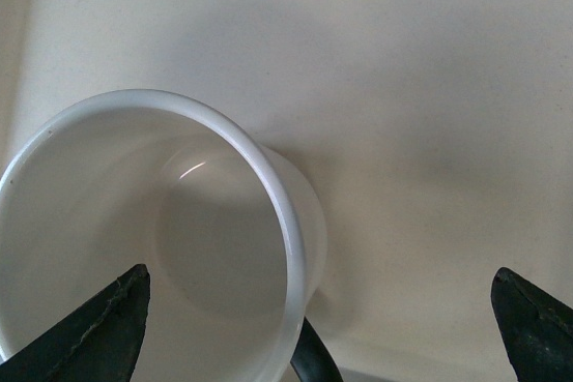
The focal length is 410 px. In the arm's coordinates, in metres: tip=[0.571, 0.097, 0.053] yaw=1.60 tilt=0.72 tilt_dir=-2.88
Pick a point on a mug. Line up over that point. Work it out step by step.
Mug: pixel (136, 176)
Spot straight below the gripper: (319, 278)
Gap right in the picture ≈ -0.081 m
Gap up in the picture ≈ 0.036 m
Picture right, in the arm's axes = (cos(yaw), sin(yaw)) = (cos(1.60), sin(1.60)) = (-0.029, 1.000)
Picture up, in the arm's axes = (-sin(yaw), cos(yaw)) = (-1.000, -0.029)
Move = gap right × picture right + gap up × picture up = -0.081 × (-0.029, 1.000) + 0.036 × (-1.000, -0.029) = (-0.034, -0.082) m
Goal = tip + move = (0.571, 0.097) + (-0.034, -0.082) = (0.537, 0.015) m
Length of the move = √((-0.034)² + (-0.082)²) = 0.089 m
Lined up before the move (within 0.02 m)? 0.089 ≥ 0.02, so no
